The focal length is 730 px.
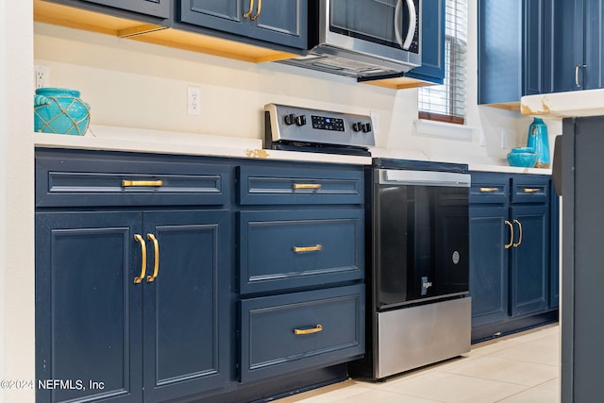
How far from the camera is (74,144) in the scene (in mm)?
1997

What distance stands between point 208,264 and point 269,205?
35 cm

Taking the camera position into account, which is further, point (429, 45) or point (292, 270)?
point (429, 45)

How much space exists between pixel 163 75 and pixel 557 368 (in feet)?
7.01

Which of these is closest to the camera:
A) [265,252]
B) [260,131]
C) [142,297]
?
[142,297]

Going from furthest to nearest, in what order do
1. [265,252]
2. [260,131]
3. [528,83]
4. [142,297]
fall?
[528,83] > [260,131] > [265,252] > [142,297]

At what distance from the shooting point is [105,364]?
6.89 ft

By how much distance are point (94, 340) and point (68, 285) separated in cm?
18

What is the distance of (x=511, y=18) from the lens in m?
4.66

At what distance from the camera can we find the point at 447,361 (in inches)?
134

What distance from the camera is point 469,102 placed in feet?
15.4

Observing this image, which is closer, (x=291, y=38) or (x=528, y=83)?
(x=291, y=38)

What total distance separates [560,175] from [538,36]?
149 inches

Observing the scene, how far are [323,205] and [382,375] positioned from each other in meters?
0.76

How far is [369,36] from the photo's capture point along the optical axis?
326 cm

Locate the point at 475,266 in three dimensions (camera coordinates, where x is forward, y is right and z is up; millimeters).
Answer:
(3684, 875, -329)

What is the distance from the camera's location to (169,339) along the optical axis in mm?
2264

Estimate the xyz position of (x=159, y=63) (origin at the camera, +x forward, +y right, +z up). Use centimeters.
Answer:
(288, -56, 54)

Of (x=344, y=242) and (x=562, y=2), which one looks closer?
(x=344, y=242)

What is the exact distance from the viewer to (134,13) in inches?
95.1

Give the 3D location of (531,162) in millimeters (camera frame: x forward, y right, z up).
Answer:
(4723, 1489, 251)

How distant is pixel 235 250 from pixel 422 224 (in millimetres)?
1044

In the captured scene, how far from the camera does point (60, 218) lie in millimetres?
1996
